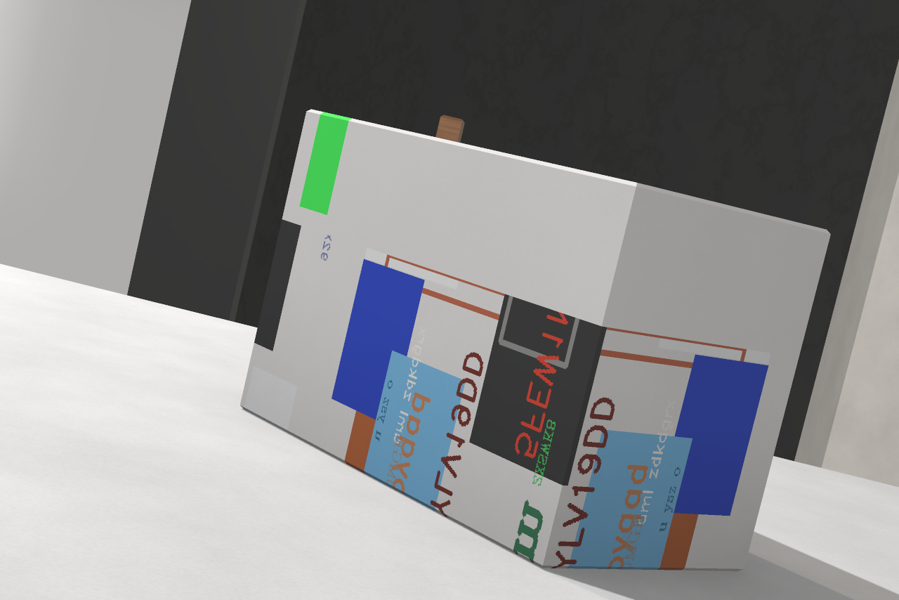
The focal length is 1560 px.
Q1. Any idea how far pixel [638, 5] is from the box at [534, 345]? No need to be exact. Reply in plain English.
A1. Somewhere around 3.64 m.

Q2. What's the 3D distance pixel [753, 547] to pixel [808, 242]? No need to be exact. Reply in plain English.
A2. About 0.08 m, straight-line.

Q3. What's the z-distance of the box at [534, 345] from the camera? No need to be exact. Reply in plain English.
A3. The camera is 0.32 m from the box at [534, 345].

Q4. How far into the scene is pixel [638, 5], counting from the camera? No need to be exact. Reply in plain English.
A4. Its depth is about 3.85 m.

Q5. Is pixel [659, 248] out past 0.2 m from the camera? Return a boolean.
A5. true

